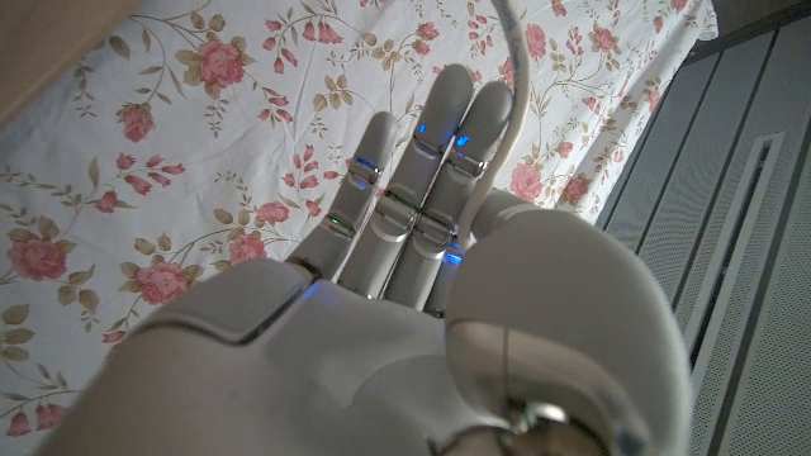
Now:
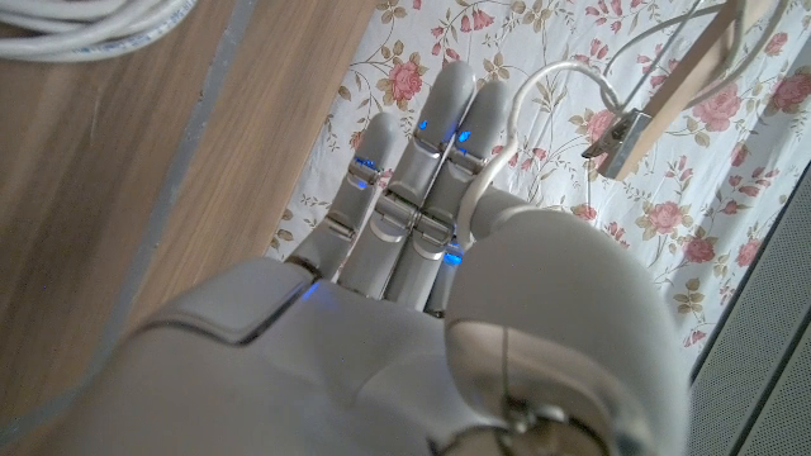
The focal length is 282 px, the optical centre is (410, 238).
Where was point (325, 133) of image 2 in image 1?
[71, 88]
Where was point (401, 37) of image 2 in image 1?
[223, 12]
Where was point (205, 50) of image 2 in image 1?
out of view
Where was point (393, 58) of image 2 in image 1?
[208, 32]
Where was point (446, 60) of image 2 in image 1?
[281, 60]
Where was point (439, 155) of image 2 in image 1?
moved
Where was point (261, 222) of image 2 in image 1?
out of view
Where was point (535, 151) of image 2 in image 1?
hidden
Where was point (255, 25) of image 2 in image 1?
out of view
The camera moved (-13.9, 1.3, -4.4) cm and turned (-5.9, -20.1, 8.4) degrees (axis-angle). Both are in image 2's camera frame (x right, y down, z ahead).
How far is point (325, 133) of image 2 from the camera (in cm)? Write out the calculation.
Same point in image 1: (71, 88)
Lens distortion: small, but non-square pixels can throw off triangulation
Depth by eye ~ 47.9 cm
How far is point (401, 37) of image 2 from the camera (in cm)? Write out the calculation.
Same point in image 1: (223, 12)
Lens distortion: small, but non-square pixels can throw off triangulation
Depth by eye ~ 47.0 cm
